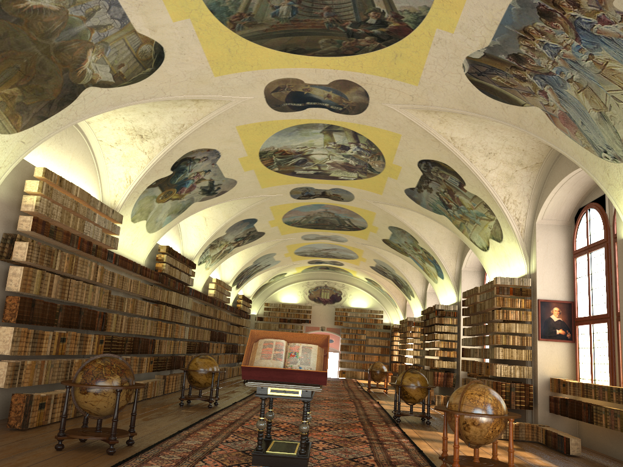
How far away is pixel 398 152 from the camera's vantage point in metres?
14.7

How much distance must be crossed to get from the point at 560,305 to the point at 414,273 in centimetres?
1564

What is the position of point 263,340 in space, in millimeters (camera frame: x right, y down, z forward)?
(-742, 1473, 8275)

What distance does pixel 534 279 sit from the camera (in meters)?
13.5

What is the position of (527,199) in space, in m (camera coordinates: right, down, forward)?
(5.41, -1.13, 13.54)

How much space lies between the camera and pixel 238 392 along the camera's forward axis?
20.1 metres

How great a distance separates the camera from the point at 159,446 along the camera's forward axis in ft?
28.6

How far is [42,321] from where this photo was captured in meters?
10.5

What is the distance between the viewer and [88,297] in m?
12.4

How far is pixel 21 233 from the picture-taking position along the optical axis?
35.2ft

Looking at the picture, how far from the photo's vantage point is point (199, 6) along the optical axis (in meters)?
9.07

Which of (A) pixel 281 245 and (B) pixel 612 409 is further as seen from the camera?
(A) pixel 281 245

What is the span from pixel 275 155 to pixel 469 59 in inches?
305

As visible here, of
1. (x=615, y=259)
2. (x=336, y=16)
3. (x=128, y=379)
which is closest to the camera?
(x=128, y=379)

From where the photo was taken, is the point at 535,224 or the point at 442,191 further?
the point at 442,191

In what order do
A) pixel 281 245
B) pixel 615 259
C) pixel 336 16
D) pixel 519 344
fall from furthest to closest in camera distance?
pixel 281 245
pixel 519 344
pixel 615 259
pixel 336 16

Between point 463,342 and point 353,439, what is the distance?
693 cm

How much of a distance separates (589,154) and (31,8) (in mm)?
9205

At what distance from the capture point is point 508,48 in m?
8.76

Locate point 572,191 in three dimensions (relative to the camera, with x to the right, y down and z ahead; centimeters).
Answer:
(611, -124, 1263)

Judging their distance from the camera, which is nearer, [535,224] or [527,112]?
[527,112]

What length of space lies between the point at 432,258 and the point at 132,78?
14979 millimetres

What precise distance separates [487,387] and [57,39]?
8.65 metres
